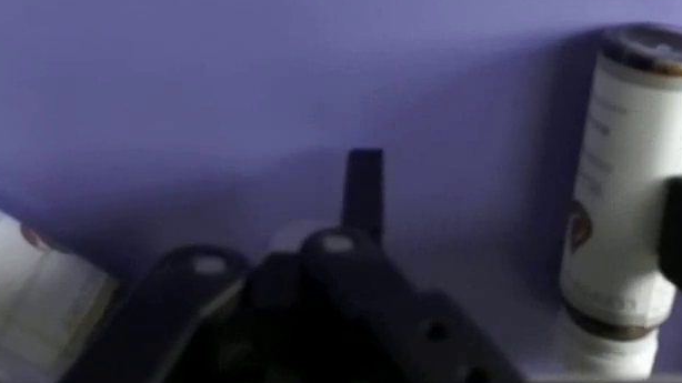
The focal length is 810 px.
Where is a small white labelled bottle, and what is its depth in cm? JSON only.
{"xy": [661, 66], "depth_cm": 15.2}
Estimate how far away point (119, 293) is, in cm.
18.1
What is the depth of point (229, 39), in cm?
16.6
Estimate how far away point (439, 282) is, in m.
0.191
